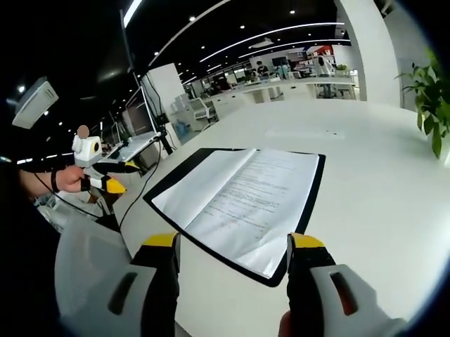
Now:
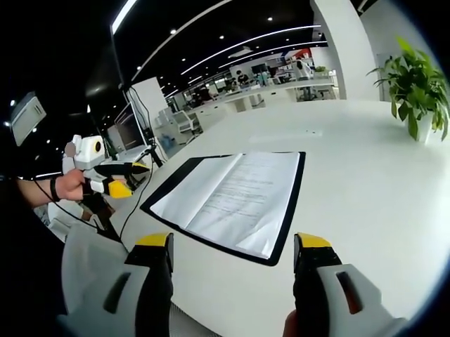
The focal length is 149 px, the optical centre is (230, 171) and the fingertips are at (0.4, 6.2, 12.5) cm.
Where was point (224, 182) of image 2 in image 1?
[232, 181]
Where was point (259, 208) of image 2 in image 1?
[269, 218]
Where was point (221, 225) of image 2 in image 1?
[224, 232]
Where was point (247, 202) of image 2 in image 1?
[255, 208]
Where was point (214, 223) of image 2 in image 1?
[217, 229]
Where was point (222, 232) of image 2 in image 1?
[224, 240]
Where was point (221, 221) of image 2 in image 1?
[223, 227]
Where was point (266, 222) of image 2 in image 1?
[273, 236]
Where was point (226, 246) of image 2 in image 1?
[227, 258]
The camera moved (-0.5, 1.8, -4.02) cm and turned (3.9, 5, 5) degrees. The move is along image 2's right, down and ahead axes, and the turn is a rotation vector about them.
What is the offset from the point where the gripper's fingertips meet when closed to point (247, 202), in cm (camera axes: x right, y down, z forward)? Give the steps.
In image 1: (255, 208)
Lens distortion: small
Without the rotation = (255, 208) rotated by (-3.9, -5, -5) degrees = (246, 217)
Parallax in y = 217 - 202 = 15 px
Pixels from centre = 217 - 171 = 46 px
Depth = (focal length * move down - pixels from centre * move ahead) / parallax = (149 * 1.8 - 46 * (-4.02)) / 15 = (268.2 - (-184.92)) / 15 = 453.12 / 15 = 30.2 cm
Right of the camera = (x - centre x) * depth / focal length = (247 - 230) * 30.2 / 149 = 3.4 cm
Down from the camera = (y - centre y) * depth / focal length = (202 - 171) * 30.2 / 149 = 6.3 cm
Offset = (right, down, depth) - fingertips = (3.4, 6.3, 30.2) - (0.4, 6.2, 12.5) = (3.0, 0.1, 17.7) cm
Between the fingers? no
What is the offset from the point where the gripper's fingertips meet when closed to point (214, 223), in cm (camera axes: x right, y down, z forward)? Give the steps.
In image 1: (217, 229)
Lens distortion: small
Without the rotation = (217, 229) rotated by (-3.9, -5, -5) degrees = (209, 243)
Parallax in y = 243 - 223 = 20 px
Pixels from centre = 243 - 171 = 72 px
Depth = (focal length * move down - pixels from centre * move ahead) / parallax = (149 * 1.8 - 72 * (-4.02)) / 20 = (268.2 - (-289.44)) / 20 = 557.64 / 20 = 27.9 cm
Right of the camera ~ -3.1 cm
Down from the camera ~ 10.2 cm
Offset = (right, down, depth) - fingertips = (-3.1, 10.2, 27.9) - (0.4, 6.2, 12.5) = (-3.5, 4.0, 15.4) cm
Between the fingers? no
